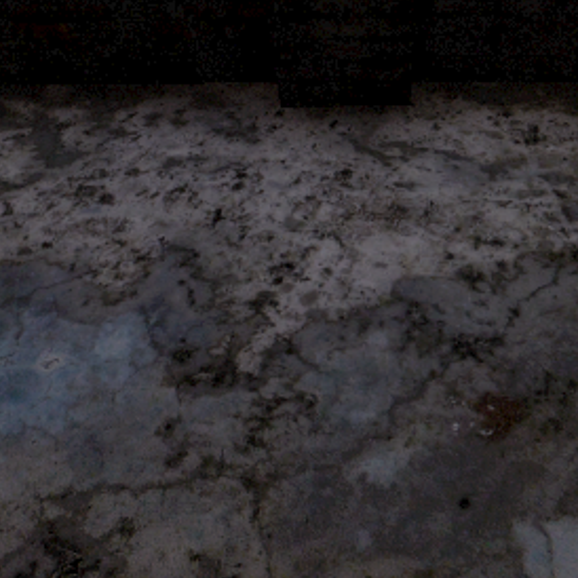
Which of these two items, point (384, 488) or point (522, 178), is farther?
point (522, 178)

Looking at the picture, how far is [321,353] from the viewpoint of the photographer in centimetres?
222

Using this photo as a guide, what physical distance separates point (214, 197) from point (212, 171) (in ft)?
0.55

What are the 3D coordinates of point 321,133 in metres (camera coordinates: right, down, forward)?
(0.17, -0.67, 3.06)

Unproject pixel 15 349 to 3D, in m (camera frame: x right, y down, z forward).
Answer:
(-0.89, 0.22, 2.40)

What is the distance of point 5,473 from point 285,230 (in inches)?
49.7

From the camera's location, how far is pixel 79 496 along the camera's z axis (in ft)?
6.48

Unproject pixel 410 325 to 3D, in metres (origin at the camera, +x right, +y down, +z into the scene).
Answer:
(0.42, 0.13, 2.25)

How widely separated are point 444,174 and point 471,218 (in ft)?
0.95

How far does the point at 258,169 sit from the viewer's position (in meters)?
2.93

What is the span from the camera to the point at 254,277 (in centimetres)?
250

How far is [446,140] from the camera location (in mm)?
2936

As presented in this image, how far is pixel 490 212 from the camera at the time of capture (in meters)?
2.59

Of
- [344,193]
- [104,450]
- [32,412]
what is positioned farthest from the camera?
[344,193]

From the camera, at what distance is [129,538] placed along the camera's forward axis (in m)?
1.86

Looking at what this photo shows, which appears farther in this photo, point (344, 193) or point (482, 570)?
point (344, 193)

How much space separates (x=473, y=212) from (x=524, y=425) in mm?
977

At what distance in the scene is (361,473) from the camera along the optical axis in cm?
189

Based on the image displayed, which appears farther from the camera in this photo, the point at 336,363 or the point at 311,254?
the point at 311,254

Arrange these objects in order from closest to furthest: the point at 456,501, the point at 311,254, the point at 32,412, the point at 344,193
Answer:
the point at 456,501, the point at 32,412, the point at 311,254, the point at 344,193

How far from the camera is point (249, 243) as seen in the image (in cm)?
262

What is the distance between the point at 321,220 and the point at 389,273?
39 centimetres

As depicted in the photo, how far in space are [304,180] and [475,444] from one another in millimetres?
1386
